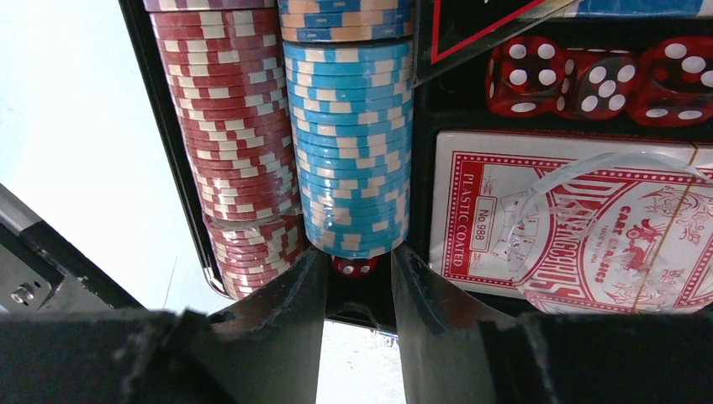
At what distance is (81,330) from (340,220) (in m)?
0.087

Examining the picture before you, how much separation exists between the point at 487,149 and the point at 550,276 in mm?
52

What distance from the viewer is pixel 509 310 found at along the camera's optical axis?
14.3 cm

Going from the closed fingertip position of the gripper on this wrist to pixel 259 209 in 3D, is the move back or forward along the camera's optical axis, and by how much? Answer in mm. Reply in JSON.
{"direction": "back", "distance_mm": 19}

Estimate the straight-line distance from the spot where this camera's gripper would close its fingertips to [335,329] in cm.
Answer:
9.1

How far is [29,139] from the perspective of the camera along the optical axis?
212 millimetres

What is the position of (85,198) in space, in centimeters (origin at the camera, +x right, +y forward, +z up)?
(-17.2, 22.4, 0.3)

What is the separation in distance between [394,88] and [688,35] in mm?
74

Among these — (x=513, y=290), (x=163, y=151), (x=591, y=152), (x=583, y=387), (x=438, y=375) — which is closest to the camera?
(x=583, y=387)

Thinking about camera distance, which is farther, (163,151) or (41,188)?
(41,188)

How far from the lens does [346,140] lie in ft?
0.340

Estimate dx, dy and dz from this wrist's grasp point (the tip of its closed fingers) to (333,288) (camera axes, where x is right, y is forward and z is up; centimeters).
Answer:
(-1.1, 0.8, -1.9)

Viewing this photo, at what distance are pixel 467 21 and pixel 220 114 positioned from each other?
2.97 inches

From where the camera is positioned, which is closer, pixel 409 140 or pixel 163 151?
pixel 409 140

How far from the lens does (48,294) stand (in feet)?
0.911

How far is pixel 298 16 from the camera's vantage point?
92 mm

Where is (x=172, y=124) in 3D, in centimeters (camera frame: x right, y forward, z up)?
(-7.0, 13.6, 2.9)

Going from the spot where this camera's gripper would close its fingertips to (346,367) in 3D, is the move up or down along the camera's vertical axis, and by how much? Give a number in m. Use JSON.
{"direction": "down", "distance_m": 0.089}

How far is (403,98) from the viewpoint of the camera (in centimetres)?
10.4

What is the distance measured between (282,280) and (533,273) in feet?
0.289

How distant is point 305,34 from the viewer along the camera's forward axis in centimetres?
9.3

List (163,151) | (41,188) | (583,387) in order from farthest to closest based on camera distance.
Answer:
(41,188) > (163,151) > (583,387)

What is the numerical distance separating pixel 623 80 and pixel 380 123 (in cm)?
6.5

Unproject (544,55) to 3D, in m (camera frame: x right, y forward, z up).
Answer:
(0.050, 0.097, 0.040)

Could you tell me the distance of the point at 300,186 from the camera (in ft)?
0.408

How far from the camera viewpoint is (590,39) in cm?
9.6

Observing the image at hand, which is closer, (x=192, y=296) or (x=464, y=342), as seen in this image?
(x=464, y=342)
